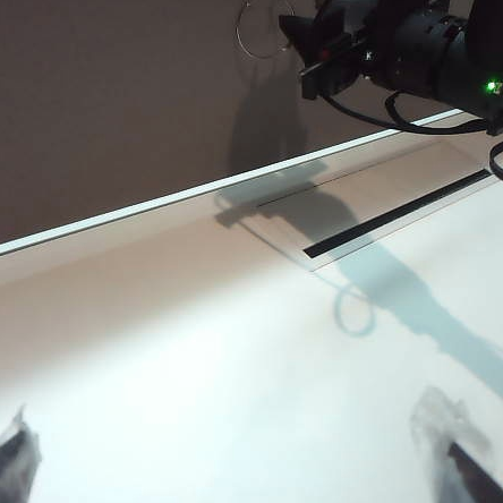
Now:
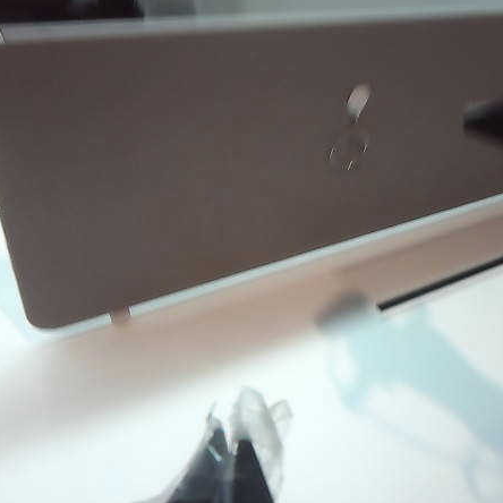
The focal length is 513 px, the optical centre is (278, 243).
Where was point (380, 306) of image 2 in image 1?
[308, 252]
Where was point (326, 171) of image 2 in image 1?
[236, 57]
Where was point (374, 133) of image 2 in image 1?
[304, 2]
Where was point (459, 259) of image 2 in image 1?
[398, 190]
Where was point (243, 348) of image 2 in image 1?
[115, 321]
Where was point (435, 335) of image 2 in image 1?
[381, 288]
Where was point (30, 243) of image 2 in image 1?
out of view
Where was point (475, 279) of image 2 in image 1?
[419, 213]
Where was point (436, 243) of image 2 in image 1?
[370, 169]
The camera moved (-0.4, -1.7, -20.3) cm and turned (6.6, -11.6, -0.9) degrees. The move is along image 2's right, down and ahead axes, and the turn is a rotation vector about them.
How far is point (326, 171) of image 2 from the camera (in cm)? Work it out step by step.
Same point in image 1: (236, 57)
Lens distortion: small
Without the rotation = (236, 57) rotated by (-6.6, 11.6, 0.9) degrees = (342, 121)
Disparity in y = 121 - 171 = -50 px
Pixels from centre = 121 - 243 = -122 px
Depth = (focal length · move down - pixels from centre · move ahead) / disparity = (513 · (-1.7) - (-122) · (-20.3)) / (-50) = (-872.1 - 2476.6) / (-50) = -3348.7 / (-50) = 67.0 cm
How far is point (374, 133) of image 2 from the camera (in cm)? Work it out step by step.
Same point in image 1: (304, 2)
Lens distortion: small
Without the rotation = (304, 2) rotated by (-6.6, 11.6, 0.9) degrees = (410, 66)
Disparity in y = 66 - 133 = -67 px
Pixels from centre = 66 - 243 = -177 px
Depth = (focal length · move down - pixels from centre · move ahead) / disparity = (513 · (-1.7) - (-177) · (-20.3)) / (-67) = (-872.1 - 3593.1) / (-67) = -4465.2 / (-67) = 66.6 cm
